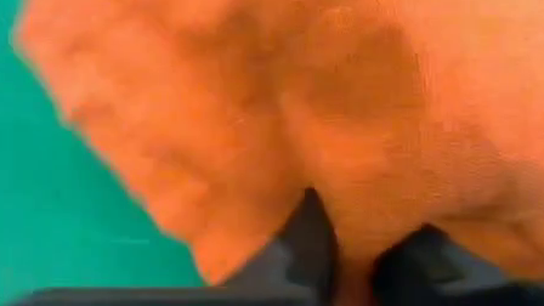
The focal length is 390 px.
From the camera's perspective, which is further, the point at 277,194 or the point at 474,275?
the point at 277,194

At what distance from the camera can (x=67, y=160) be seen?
5.21 inches

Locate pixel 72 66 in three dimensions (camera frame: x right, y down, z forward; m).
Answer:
(-0.061, -0.027, 0.126)

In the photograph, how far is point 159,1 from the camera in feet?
0.382

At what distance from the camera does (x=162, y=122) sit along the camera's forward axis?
0.399ft

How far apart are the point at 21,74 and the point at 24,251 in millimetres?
65

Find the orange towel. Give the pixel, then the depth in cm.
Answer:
(356,264), 8.7 cm

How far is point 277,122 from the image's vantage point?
112 mm

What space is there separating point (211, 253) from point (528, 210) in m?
0.091

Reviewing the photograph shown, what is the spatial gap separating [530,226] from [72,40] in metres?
0.141

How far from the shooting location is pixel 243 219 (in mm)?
122

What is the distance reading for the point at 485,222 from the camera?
0.314 ft

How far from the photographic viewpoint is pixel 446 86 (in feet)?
0.283

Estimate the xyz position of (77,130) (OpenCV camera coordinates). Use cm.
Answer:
(-6.1, -0.7, 13.0)

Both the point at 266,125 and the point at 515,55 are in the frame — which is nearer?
the point at 515,55

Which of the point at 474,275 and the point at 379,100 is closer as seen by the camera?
the point at 474,275

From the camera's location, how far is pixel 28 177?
5.44 inches

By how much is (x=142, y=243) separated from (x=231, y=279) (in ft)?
0.272
